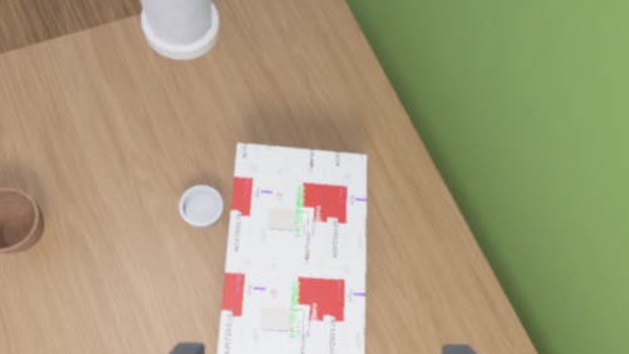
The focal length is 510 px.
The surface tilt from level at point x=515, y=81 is 90°.
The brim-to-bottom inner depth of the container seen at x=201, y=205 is 2 cm.
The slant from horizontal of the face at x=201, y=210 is 0°.
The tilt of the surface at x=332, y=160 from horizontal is 0°.
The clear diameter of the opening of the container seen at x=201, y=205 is 4 cm.
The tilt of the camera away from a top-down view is 21°.
